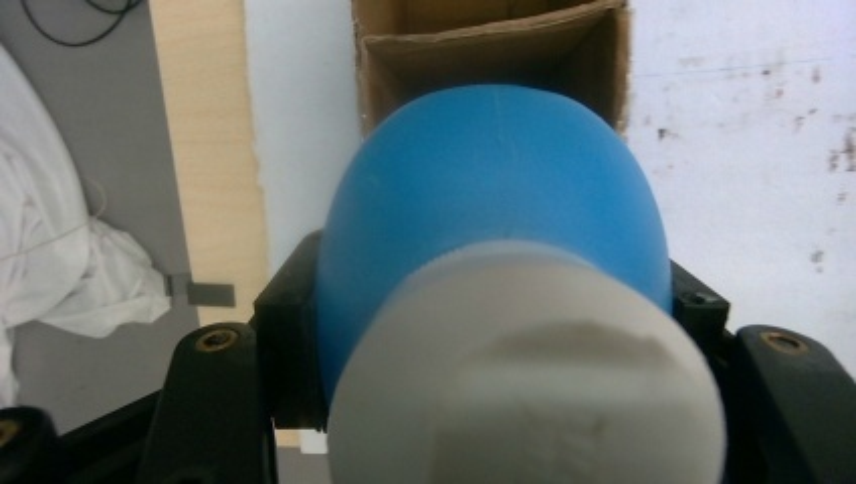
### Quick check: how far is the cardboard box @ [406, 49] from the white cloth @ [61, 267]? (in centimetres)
132cm.

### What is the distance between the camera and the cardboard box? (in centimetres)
17cm.

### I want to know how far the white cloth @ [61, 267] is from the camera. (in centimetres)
110cm.

